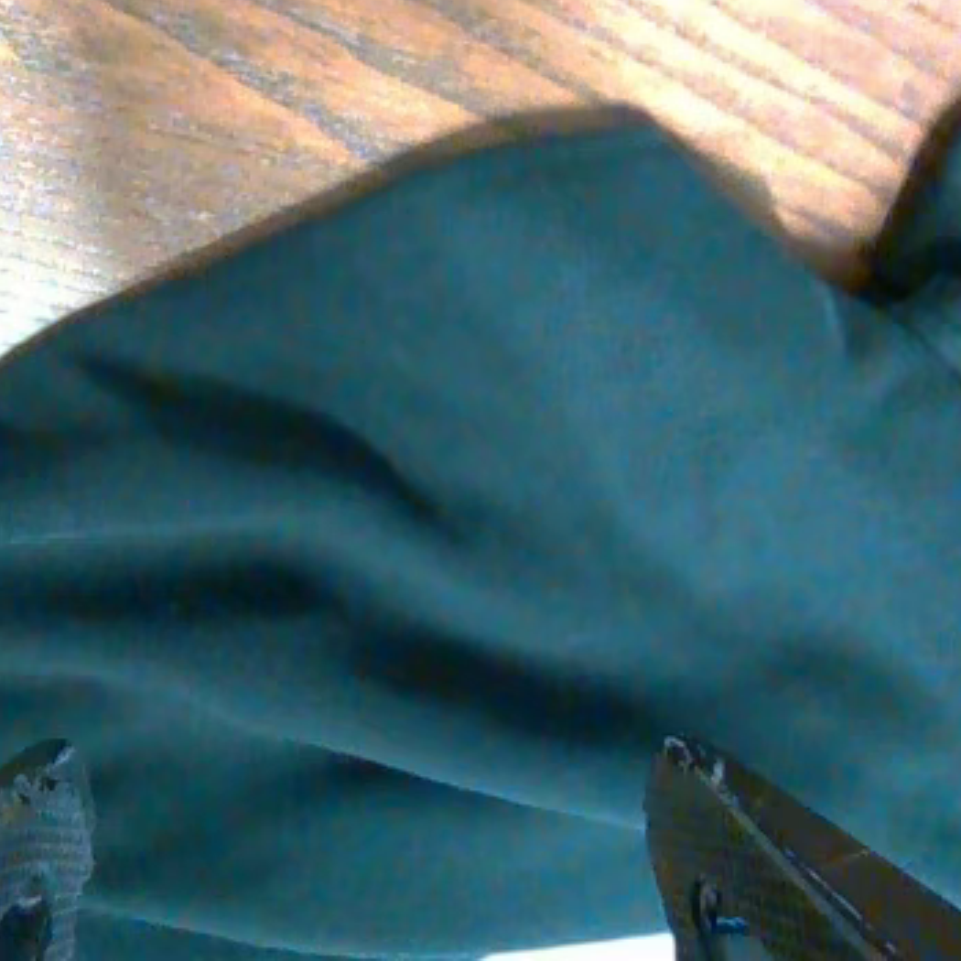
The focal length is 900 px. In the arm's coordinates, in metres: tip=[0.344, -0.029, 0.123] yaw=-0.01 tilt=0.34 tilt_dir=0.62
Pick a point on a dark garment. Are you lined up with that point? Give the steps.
Dark garment: at (490, 492)
Where the gripper would land: (225, 483)
Error right in the picture ~ 0.072 m
Error up in the picture ~ -0.010 m
Picture right, in the arm's axes = (cos(yaw), sin(yaw)) = (cos(-0.01), sin(-0.01)) = (1.000, -0.010)
Picture up, in the arm's axes = (-sin(yaw), cos(yaw)) = (0.010, 1.000)
Move = error right * picture right + error up * picture up = 0.072 * (1.000, -0.010) + (-0.010) * (0.010, 1.000) = (0.072, -0.011) m
New position = tip + move = (0.344, -0.029) + (0.072, -0.011) = (0.416, -0.040) m
Length of the move = sqrt(0.072**2 + (-0.011)**2) = 0.073 m
Lined up (within 0.02 m)? 0.073 >= 0.02, so no
